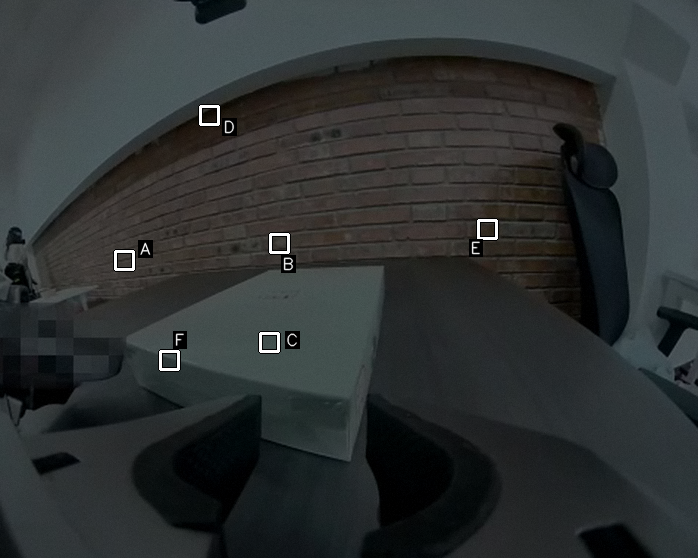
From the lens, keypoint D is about 67 cm away.
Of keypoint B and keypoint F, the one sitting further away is keypoint B.
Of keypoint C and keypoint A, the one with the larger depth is keypoint A.
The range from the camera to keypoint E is 69 cm.
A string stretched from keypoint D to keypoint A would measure 102 cm.
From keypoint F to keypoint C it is 7 cm.
